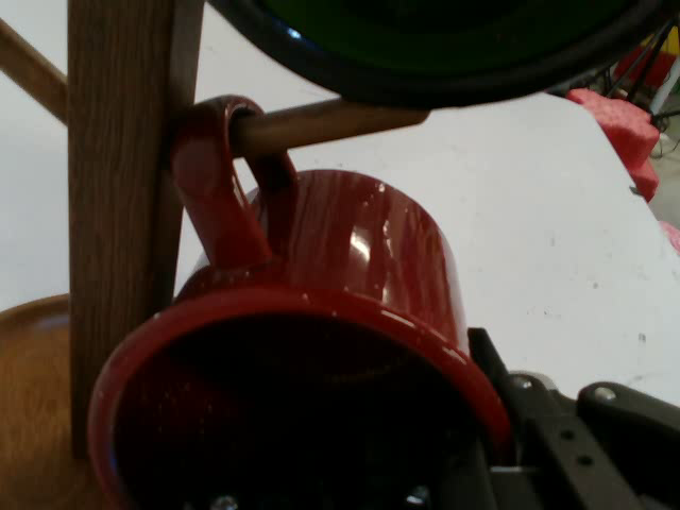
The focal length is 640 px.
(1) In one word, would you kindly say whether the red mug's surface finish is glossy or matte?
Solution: Glossy
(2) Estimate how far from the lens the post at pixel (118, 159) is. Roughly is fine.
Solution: 6 inches
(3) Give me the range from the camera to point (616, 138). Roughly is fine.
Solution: 33 inches
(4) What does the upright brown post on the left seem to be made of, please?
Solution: It seems to be made of wood.
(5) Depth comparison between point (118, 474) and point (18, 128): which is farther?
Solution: point (18, 128)
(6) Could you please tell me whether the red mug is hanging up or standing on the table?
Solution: Hanging from a peg
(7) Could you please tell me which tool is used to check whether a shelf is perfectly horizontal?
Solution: A spirit level
